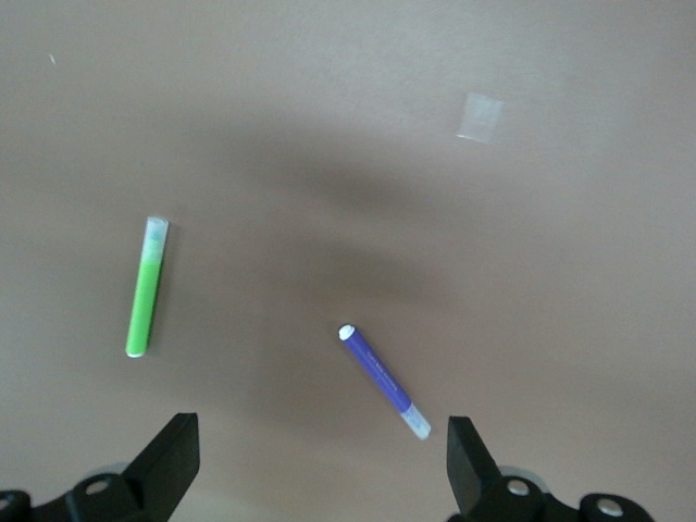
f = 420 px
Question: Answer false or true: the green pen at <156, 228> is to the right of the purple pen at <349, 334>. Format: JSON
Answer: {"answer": "false"}

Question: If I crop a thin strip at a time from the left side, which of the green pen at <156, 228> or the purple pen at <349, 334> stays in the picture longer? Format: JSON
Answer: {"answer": "the purple pen"}

